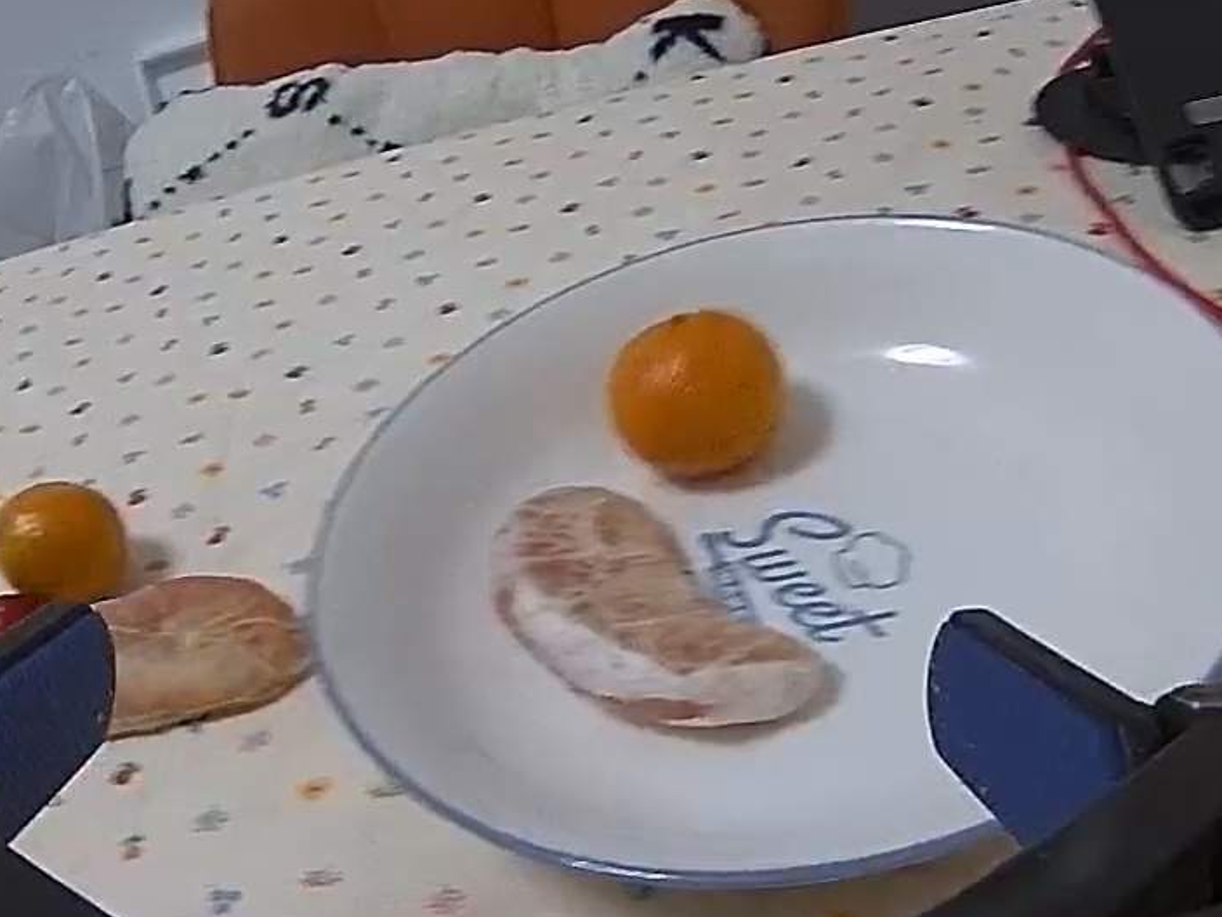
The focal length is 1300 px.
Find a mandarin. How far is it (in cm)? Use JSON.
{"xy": [696, 389], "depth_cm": 30.1}
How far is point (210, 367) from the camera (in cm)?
45.0
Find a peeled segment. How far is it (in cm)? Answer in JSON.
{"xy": [662, 633], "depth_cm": 25.0}
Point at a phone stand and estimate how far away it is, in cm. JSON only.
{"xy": [1217, 82], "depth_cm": 36.7}
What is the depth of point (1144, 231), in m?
0.364
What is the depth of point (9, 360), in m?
0.506
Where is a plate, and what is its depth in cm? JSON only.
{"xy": [1087, 308], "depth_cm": 28.7}
